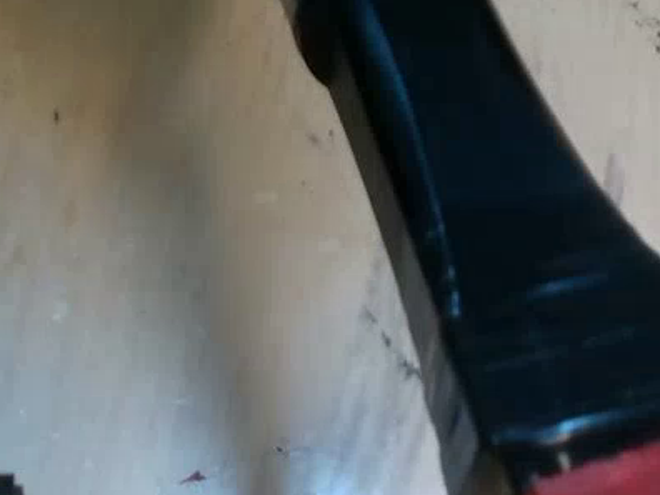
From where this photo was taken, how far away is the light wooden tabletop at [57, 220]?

263 millimetres.

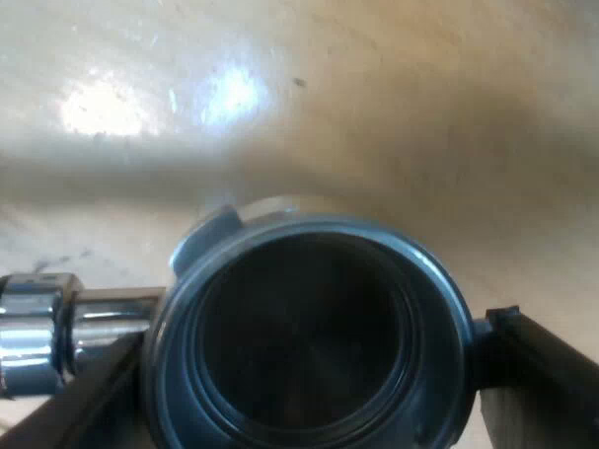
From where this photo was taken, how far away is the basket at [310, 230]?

106 millimetres.

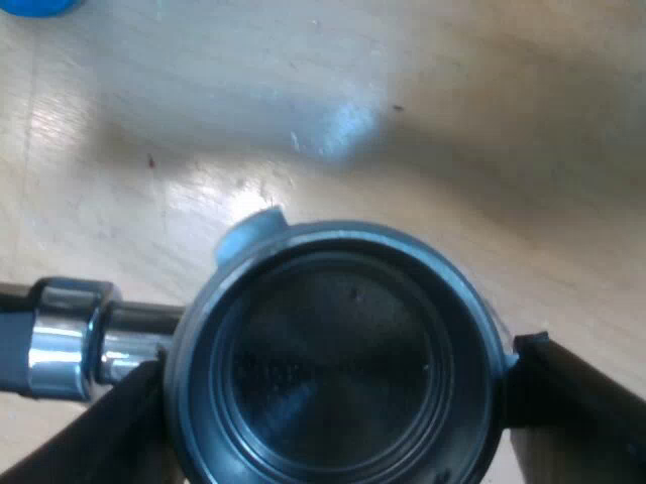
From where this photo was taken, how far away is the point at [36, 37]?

248 millimetres.

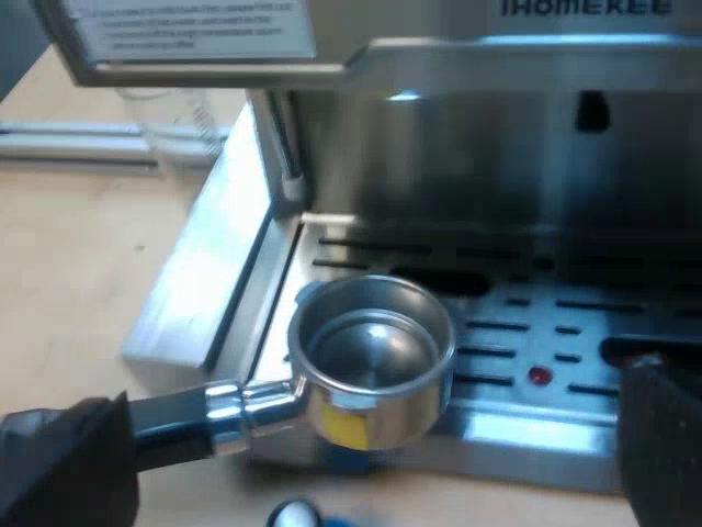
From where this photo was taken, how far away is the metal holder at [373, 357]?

286 millimetres.

